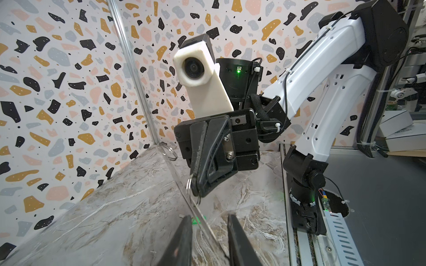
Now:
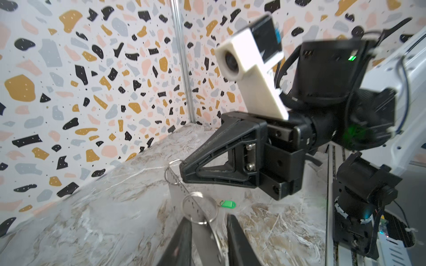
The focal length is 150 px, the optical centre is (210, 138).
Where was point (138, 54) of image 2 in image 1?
[84, 83]
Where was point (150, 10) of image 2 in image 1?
[94, 39]
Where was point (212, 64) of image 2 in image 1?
[168, 85]
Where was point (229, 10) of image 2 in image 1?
[175, 36]
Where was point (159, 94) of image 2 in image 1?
[115, 121]
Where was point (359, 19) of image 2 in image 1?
[279, 42]
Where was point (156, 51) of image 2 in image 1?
[106, 78]
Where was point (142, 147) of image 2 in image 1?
[100, 181]
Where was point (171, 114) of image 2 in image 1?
[131, 139]
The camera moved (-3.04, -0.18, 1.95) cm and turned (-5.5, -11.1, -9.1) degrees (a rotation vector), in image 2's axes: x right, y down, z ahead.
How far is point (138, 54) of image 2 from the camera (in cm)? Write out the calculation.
Match in image 1: (84, 83)
Lens distortion: small, but non-square pixels can throw off triangulation
Depth ≈ 64.0 cm
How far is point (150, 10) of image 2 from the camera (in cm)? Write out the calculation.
Match in image 1: (94, 39)
Lens distortion: small, but non-square pixels can throw off triangulation
Depth ≈ 64.2 cm
